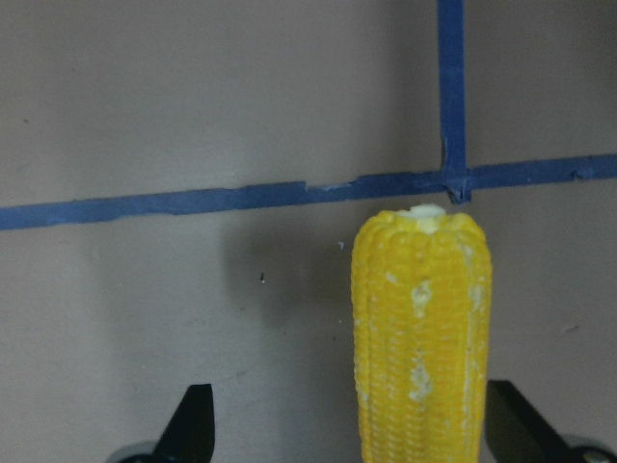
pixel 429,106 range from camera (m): 0.164
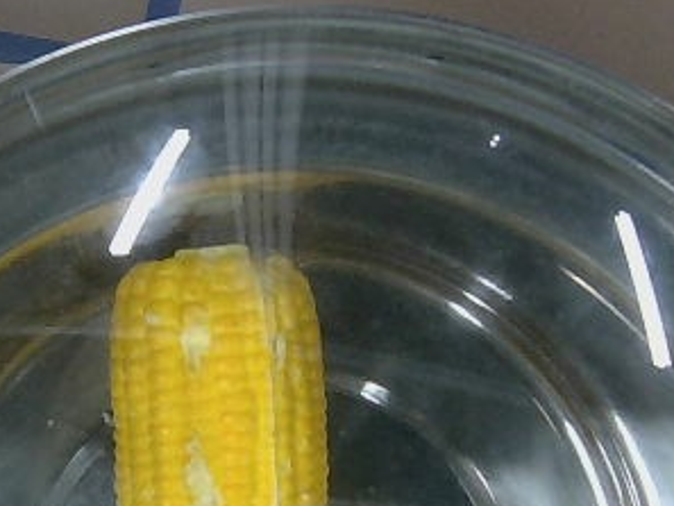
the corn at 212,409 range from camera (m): 0.227
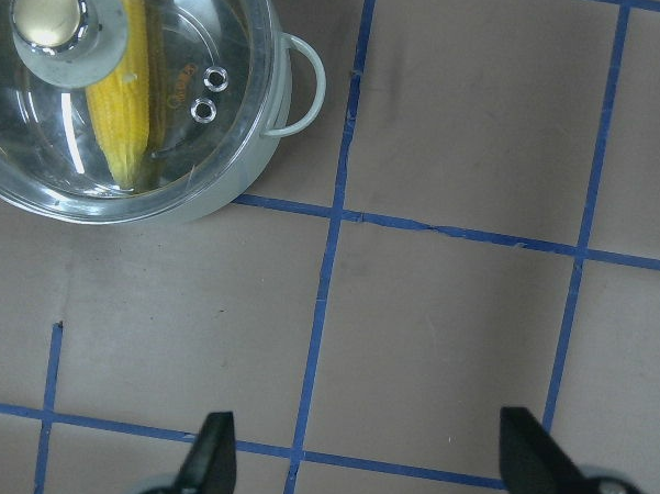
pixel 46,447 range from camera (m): 0.495
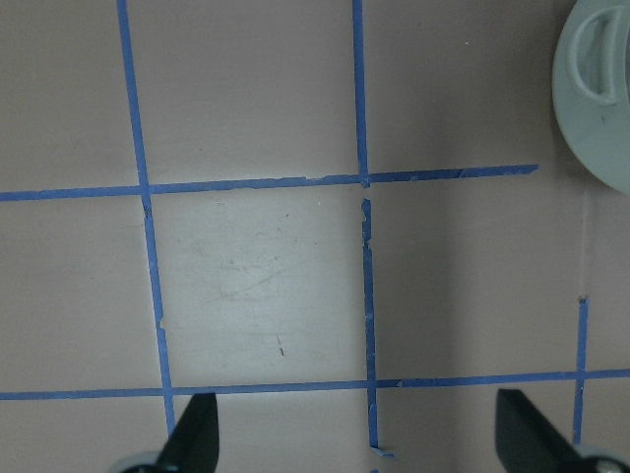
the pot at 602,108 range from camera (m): 0.370
